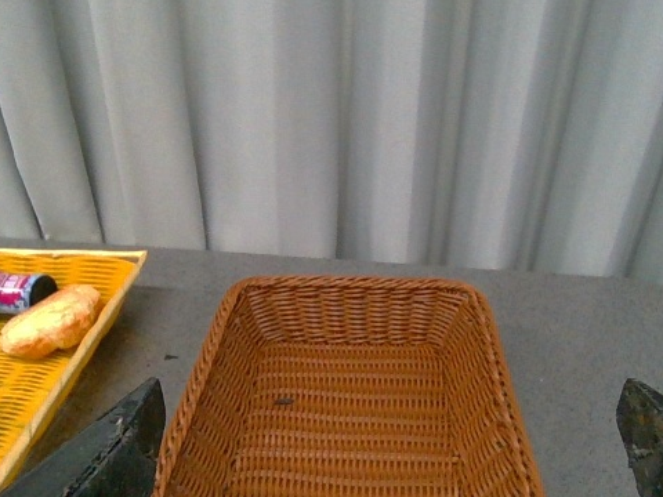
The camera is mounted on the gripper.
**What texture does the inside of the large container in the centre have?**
A woven, wicker-like texture

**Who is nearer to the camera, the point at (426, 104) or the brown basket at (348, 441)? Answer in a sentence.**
Comparing how far the point at (426, 104) and the brown basket at (348, 441) are from the camera, the nearer is the brown basket at (348, 441).

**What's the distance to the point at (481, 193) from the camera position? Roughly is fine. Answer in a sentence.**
The distance from the camera to the point at (481, 193) is 670 millimetres.

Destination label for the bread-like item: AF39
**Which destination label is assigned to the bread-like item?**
AF39

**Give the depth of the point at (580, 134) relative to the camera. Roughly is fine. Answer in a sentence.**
The distance from the camera to the point at (580, 134) is 638 millimetres.

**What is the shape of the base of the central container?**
The base of the container is roughly rectangular.

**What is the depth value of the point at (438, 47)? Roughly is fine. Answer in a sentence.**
In camera coordinates, the point at (438, 47) has a depth of 595 millimetres.

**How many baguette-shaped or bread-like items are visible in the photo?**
One item

